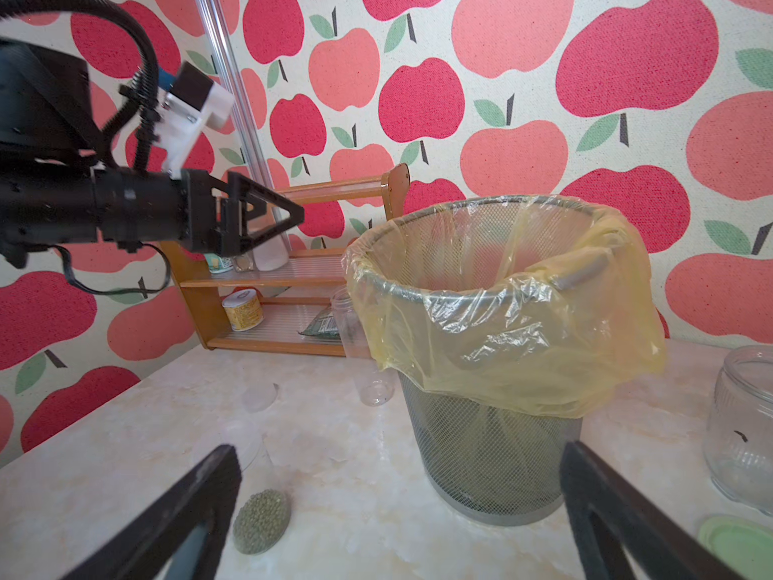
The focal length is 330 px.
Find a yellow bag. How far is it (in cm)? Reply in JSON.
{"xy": [500, 294], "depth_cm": 21.8}
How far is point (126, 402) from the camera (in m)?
0.648
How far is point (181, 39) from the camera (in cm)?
77.4
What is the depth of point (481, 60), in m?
0.577
